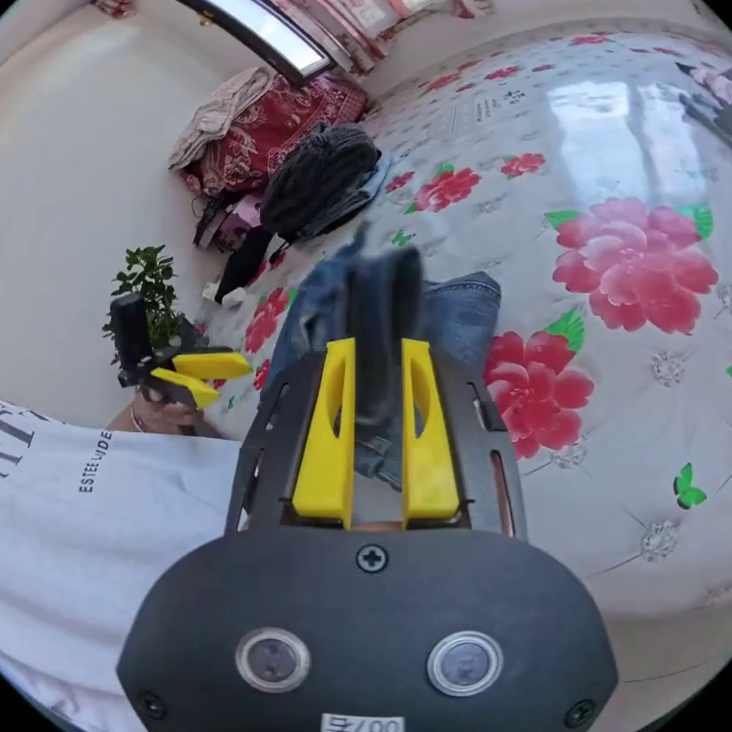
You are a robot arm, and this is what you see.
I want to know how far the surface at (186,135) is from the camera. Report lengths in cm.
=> 84.6 cm
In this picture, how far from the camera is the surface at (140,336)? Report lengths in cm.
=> 25.1 cm
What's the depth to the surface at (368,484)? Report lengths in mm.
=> 305 mm
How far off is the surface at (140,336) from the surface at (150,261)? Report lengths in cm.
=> 77.0 cm
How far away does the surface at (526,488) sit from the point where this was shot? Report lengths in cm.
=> 20.8 cm
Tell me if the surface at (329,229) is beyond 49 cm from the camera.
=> Yes
